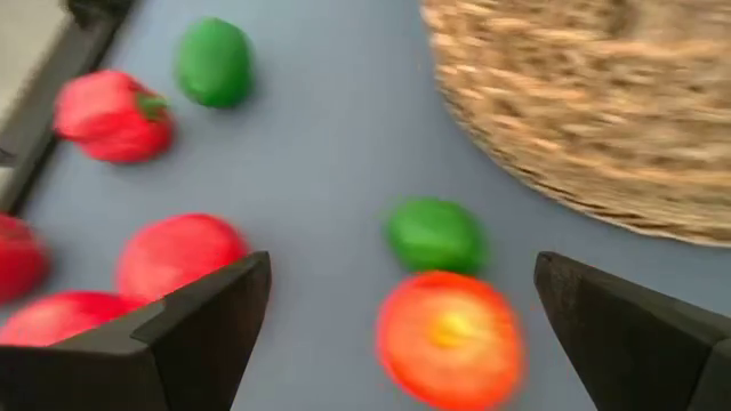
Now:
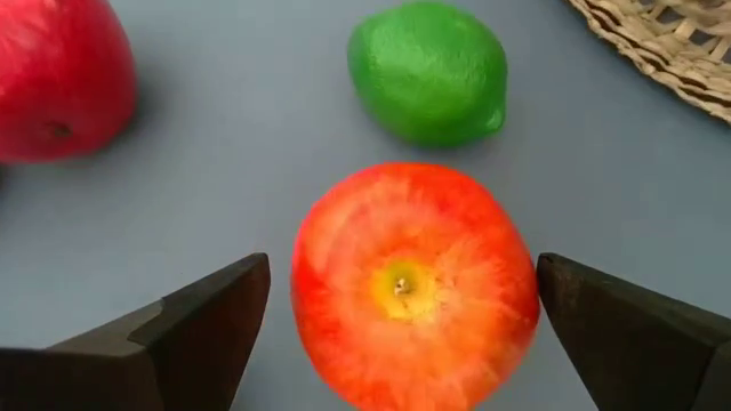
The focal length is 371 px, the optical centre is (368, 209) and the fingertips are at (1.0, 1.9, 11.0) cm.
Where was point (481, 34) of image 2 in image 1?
[463, 218]
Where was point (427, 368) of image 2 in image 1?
out of view
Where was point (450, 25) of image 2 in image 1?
[442, 214]
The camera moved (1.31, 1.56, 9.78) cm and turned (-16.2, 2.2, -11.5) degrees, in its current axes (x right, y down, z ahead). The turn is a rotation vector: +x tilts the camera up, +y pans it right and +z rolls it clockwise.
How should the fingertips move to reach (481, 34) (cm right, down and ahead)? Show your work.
Match in image 1: (463, 218)
Lens distortion: small
With the camera's turn undone = (463, 218) rotated by (16.2, -2.2, 11.5) degrees = (457, 130)
Parallax in y = 130 - 34 = 96 px
Pixels from centre = 130 - 209 = -79 px
Depth = (focal length * move down - pixels from centre * move ahead) / parallax = (371 * 1.56 - (-79) * 9.78) / 96 = (578.76 - (-772.62)) / 96 = 1351.38 / 96 = 14.1 cm
Right of the camera = (x - centre x) * depth / focal length = (481 - 368) * 14.1 / 371 = 4.3 cm
Down from the camera = (y - centre y) * depth / focal length = (34 - 209) * 14.1 / 371 = -6.7 cm
From the fingertips = (right, down, depth) - fingertips = (4.3, -6.7, 14.1) - (1.0, 1.9, 11.0) = (3.3, -8.6, 3.1) cm
Between the fingers? no
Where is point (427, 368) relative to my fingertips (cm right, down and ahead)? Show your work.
Match in image 1: out of view, so can't triangulate
Depth ~ 9.1 cm
Right of the camera = (x - centre x) * depth / focal length = (427 - 368) * 9.1 / 371 = 1.4 cm
Down from the camera = (y - centre y) * depth / focal length = (368 - 209) * 9.1 / 371 = 3.9 cm
From the fingertips = (right, down, depth) - fingertips = (1.4, 3.9, 9.1) - (1.0, 1.9, 11.0) = (0.4, 2.0, -1.9) cm
Between the fingers? maybe
